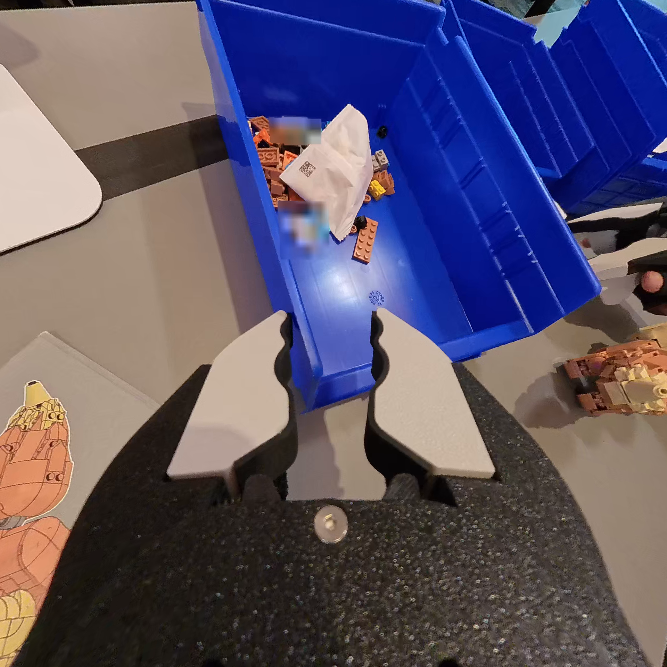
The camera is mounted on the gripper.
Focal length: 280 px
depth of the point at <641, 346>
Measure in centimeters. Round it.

Approximately 25 centimeters

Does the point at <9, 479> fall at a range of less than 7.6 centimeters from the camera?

No

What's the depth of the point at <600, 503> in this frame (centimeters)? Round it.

Approximately 26 centimeters

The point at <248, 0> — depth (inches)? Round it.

Approximately 8 inches

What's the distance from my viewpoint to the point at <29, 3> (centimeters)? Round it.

Approximately 114 centimeters

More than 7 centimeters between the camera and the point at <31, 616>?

Yes

